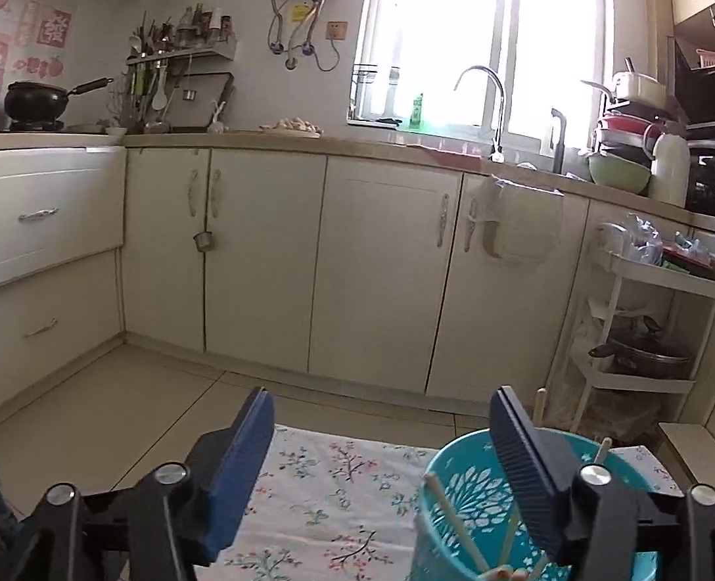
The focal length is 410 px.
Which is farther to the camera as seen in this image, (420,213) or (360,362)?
(360,362)

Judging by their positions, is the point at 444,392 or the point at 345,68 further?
the point at 345,68

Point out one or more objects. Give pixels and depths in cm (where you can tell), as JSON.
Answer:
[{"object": "white tiered rack", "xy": [645, 311], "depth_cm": 95.9}, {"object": "window", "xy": [487, 15]}]

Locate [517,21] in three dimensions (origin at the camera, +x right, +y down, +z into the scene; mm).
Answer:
(679, -1177, 1378)

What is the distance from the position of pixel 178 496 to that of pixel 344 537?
281 millimetres

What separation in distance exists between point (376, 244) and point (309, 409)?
530mm

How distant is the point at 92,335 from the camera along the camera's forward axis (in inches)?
46.55

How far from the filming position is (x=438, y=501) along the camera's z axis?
0.163m

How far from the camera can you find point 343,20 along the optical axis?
142.6 centimetres

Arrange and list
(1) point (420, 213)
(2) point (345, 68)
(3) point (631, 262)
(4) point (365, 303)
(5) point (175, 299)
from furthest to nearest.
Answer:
(2) point (345, 68), (5) point (175, 299), (4) point (365, 303), (1) point (420, 213), (3) point (631, 262)

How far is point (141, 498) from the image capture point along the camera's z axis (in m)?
0.066

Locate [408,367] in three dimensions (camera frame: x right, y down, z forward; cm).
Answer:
(15.1, 22.9, 119.2)

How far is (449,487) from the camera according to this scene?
0.645ft

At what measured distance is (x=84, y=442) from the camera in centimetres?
85.2

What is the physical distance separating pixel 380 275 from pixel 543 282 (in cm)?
46.0

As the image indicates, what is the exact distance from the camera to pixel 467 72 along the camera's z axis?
1427 mm

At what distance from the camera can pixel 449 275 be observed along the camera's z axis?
1.096 meters

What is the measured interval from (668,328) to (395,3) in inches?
64.90
